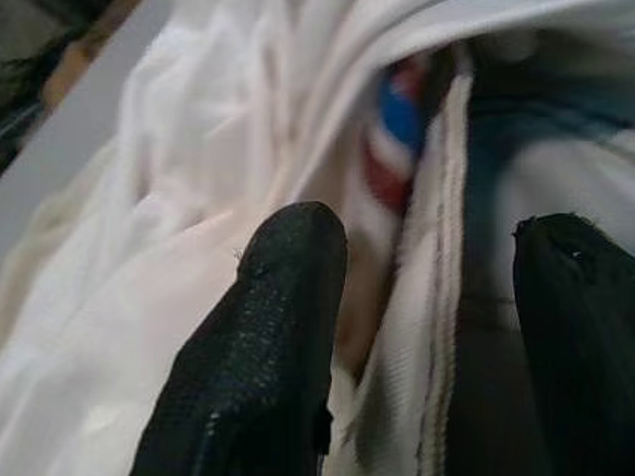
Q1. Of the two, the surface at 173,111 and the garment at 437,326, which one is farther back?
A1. The surface at 173,111.

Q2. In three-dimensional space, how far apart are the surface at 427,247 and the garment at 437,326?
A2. 0.6 inches.

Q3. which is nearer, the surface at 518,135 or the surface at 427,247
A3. The surface at 427,247.

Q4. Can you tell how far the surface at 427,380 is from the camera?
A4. 3.5 inches.

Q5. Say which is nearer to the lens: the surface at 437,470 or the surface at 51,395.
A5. The surface at 437,470.

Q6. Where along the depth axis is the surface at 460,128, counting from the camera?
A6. 4.2 inches.

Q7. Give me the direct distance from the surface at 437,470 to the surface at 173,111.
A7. 6.6 inches.

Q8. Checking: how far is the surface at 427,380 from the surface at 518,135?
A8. 2.6 inches.

